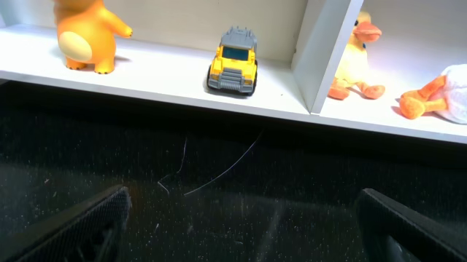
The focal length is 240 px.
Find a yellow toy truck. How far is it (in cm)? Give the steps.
Pixel: (232, 73)
Endpoints: (215, 56), (257, 64)
Size in the image = sqrt((257 - 215)^2 + (64 - 56)^2) = 43 px
Physical size ≈ 5.5 cm
Depth = focal length * physical size / size in the image = 240 * 5.5 / 43 = 30.7 cm
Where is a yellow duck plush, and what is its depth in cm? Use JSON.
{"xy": [352, 72], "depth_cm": 34.7}
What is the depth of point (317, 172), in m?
0.357
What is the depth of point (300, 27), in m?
0.433
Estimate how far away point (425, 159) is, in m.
0.424
